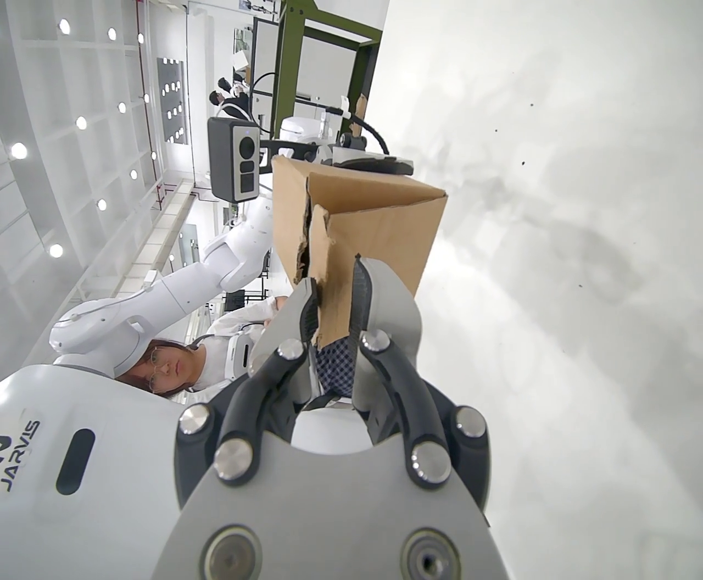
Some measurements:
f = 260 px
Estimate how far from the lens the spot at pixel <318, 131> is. 0.322 m
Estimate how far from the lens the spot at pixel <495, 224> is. 0.274 m
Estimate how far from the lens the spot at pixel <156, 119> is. 5.387 m
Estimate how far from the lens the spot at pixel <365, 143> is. 0.231 m
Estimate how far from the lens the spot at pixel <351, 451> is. 0.445 m
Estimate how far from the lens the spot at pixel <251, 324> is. 0.905 m
